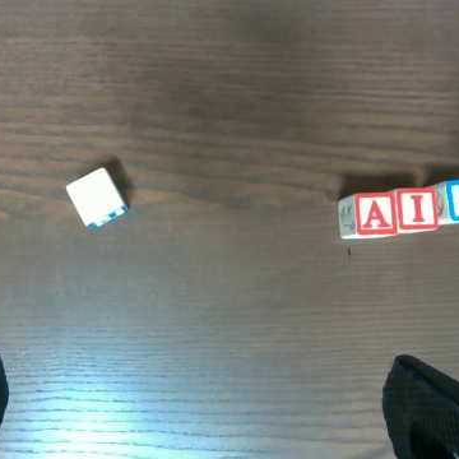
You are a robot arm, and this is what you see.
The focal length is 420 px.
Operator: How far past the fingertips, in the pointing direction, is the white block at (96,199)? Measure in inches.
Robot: 7 inches
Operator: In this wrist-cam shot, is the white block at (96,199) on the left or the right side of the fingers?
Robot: left
